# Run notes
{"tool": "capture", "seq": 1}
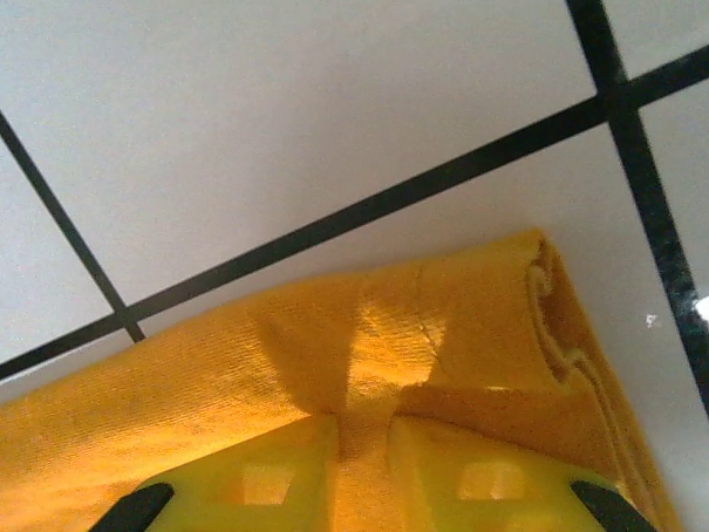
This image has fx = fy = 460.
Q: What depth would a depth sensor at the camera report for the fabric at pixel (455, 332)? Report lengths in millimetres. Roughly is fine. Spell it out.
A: Seventy-three millimetres
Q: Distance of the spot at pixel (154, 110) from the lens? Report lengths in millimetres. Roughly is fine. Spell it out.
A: Eighty-one millimetres
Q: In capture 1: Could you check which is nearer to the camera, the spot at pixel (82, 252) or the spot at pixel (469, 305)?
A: The spot at pixel (469, 305)
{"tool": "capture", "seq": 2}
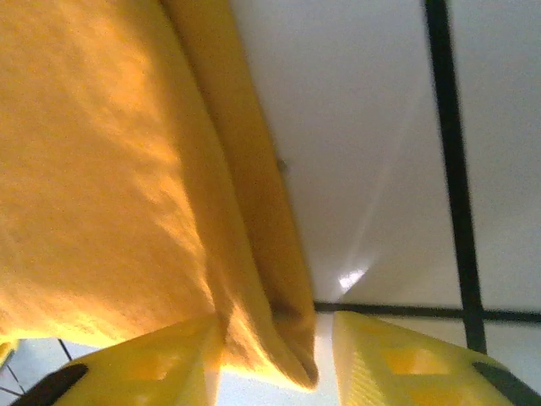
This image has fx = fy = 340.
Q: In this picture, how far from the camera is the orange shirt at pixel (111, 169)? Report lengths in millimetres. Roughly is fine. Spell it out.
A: Ninety-three millimetres
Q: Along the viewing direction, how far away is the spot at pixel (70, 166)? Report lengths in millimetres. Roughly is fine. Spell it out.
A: Ninety-eight millimetres
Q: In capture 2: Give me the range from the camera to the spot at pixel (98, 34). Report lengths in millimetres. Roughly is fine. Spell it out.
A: Seventy-five millimetres
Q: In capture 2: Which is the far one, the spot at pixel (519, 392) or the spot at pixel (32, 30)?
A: The spot at pixel (32, 30)
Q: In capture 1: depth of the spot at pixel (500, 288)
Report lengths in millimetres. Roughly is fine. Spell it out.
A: Sixty-eight millimetres
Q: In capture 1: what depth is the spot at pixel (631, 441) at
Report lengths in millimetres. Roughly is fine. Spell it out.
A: Seventy-eight millimetres
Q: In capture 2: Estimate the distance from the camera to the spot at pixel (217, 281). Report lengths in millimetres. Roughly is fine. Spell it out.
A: Ninety-one millimetres
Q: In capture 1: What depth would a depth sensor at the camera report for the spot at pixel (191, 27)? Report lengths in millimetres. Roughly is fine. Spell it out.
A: Seventy-four millimetres
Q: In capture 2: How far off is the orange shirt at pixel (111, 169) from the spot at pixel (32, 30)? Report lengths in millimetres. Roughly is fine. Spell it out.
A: Thirty-seven millimetres
